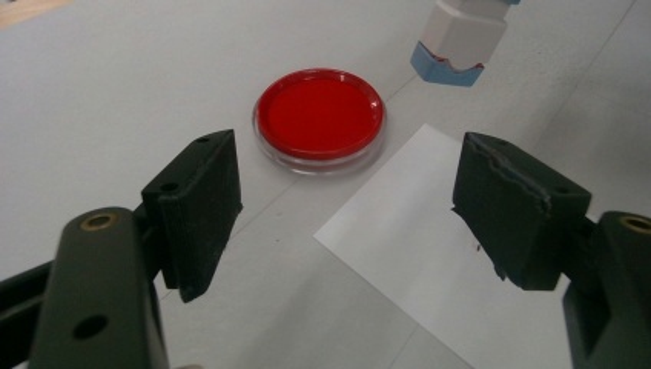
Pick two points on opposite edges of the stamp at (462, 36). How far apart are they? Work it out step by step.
Physical size: about 2.7 cm
Edge pixels: (428, 20), (494, 51)
Apparent size = sqrt((494 - 428)^2 + (51 - 20)^2) = 73 px
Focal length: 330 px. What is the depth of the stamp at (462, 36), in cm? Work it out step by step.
Depth = focal length * physical size / apparent size = 330 * 2.7 / 73 = 12.2 cm
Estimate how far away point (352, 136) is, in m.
0.190
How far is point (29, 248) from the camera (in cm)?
16.3
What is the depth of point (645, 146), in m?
0.203
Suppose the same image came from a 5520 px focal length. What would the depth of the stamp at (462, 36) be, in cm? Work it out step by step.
Depth = focal length * physical size / apparent size = 5520 * 2.7 / 73 = 204.2 cm
